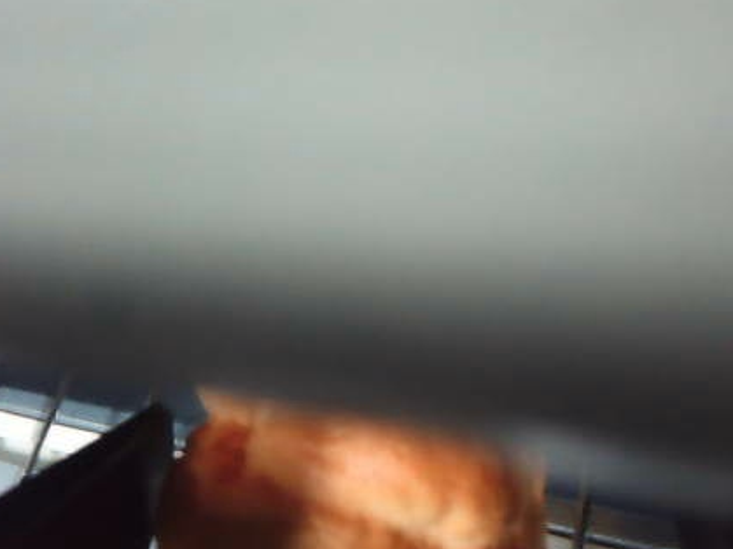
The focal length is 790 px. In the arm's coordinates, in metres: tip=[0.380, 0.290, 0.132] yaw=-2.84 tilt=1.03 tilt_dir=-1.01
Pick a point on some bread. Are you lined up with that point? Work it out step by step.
Bread: pixel (366, 539)
Where the gripper would land, going straight down: (440, 445)
Offset right in the picture: about 0.002 m
Offset up in the picture: about -0.021 m
Picture right, in the arm's axes = (cos(yaw), sin(yaw)) = (cos(-2.84), sin(-2.84)) = (-0.955, -0.297)
Picture up, in the arm's axes = (-sin(yaw), cos(yaw)) = (0.297, -0.955)
Move = offset right * picture right + offset up * picture up = 0.002 * (-0.955, -0.297) + (-0.021) * (0.297, -0.955) = (-0.008, 0.019) m
Goal = tip + move = (0.380, 0.290) + (-0.008, 0.019) = (0.372, 0.309) m
Length of the move = sqrt((-0.008)^2 + 0.019^2) = 0.021 m
Lined up (within 0.02 m)? 0.021 >= 0.02, so no
